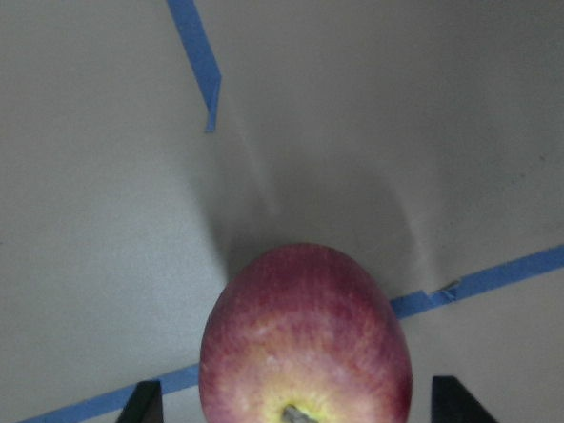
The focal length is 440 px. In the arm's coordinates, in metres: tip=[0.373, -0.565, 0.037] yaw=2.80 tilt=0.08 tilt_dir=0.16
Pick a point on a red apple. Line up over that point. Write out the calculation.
Red apple: pixel (307, 367)
Spot straight below the gripper: (293, 388)
Offset right in the picture ≈ 0.004 m
Offset up in the picture ≈ 0.022 m
Picture right, in the arm's axes = (cos(yaw), sin(yaw)) = (cos(2.80), sin(2.80)) = (-0.942, 0.335)
Picture up, in the arm's axes = (-sin(yaw), cos(yaw)) = (-0.335, -0.942)
Move = offset right × picture right + offset up × picture up = 0.004 × (-0.942, 0.335) + 0.022 × (-0.335, -0.942) = (-0.011, -0.019) m
Goal = tip + move = (0.373, -0.565) + (-0.011, -0.019) = (0.362, -0.584) m
Length of the move = √((-0.011)² + (-0.019)²) = 0.022 m
Lined up before moving (within 0.02 m)? 0.022 ≥ 0.02, so no
